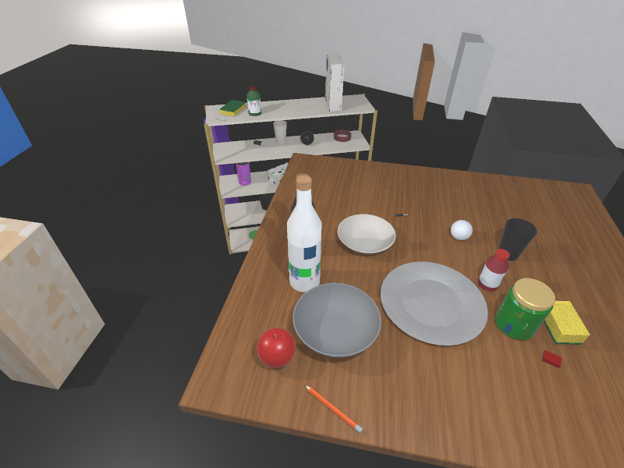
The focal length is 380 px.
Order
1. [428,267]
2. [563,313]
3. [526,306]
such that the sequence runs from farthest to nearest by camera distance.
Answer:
[428,267] → [563,313] → [526,306]

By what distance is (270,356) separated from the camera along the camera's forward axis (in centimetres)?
72.8

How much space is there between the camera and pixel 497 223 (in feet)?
3.667

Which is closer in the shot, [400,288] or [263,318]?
[263,318]

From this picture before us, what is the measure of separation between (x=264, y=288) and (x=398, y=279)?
1.085 ft

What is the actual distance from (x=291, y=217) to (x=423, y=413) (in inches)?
18.09

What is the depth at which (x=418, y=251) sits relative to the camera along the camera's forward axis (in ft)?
3.370

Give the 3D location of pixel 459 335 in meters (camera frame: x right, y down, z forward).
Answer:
(0.319, 0.219, 0.820)

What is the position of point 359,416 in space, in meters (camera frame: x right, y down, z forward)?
(0.089, 0.340, 0.701)

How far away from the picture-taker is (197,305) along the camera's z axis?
6.452 feet

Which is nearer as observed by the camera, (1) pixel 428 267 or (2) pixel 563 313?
(2) pixel 563 313

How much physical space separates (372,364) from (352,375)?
50 millimetres

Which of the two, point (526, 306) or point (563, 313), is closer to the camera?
point (526, 306)

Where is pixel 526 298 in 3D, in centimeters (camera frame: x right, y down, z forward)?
(43.2, 13.0, 76.1)

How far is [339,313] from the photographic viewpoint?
0.867m

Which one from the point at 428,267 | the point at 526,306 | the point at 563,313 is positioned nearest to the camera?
the point at 526,306

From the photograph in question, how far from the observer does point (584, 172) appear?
1.847 metres

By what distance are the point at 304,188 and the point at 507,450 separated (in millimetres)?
594

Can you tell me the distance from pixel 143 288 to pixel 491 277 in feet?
5.826

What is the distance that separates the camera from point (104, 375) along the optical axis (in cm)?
167.7

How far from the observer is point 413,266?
969 mm

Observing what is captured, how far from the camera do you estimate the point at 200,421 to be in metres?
1.535

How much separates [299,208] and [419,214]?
50.7 centimetres
